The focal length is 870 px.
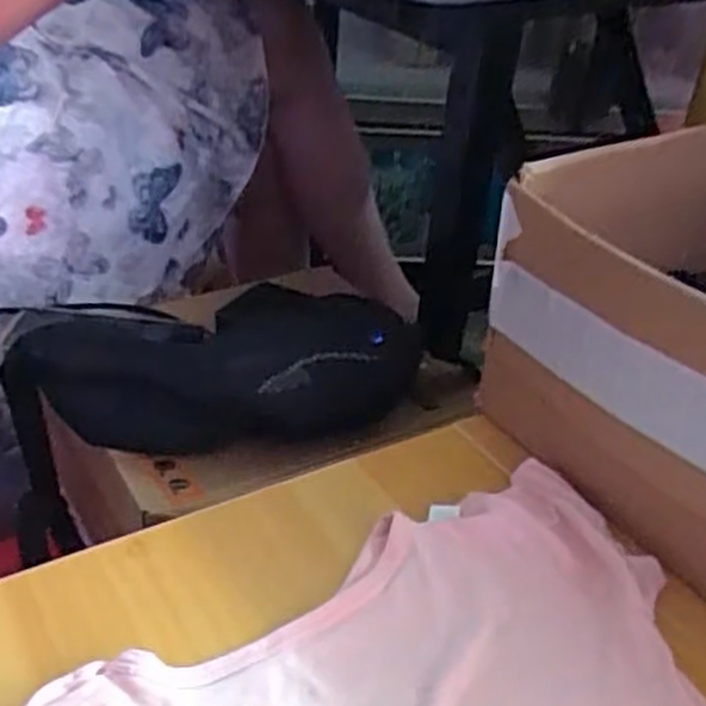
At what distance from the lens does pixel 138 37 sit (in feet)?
2.788

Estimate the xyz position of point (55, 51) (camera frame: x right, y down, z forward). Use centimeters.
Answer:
(-26.0, -26.0, 76.6)

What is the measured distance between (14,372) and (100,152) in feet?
0.774

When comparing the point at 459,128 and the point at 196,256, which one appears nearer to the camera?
the point at 459,128

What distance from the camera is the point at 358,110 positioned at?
142.5 cm

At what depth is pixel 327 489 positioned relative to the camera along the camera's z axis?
472mm

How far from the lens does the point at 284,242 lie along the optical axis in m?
1.031

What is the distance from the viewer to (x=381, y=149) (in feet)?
4.777

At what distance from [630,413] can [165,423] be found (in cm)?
29.8

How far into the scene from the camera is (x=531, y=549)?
42.7cm

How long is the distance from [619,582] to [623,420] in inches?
3.06

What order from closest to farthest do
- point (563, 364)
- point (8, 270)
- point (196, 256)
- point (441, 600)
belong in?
point (441, 600)
point (563, 364)
point (8, 270)
point (196, 256)

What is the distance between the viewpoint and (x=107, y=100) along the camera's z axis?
30.33 inches

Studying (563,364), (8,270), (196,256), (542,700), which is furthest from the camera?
(196,256)

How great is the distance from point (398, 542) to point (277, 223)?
0.651m

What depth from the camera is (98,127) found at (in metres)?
0.751

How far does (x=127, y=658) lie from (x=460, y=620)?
0.494 feet

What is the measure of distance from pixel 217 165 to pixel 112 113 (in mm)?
137

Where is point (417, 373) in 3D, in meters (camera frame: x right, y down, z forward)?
(0.046, 0.016, 0.623)

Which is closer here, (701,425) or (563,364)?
(701,425)

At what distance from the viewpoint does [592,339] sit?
16.69 inches

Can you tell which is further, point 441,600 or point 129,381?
point 129,381

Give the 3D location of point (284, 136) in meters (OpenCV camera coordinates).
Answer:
(-0.081, -0.250, 1.031)
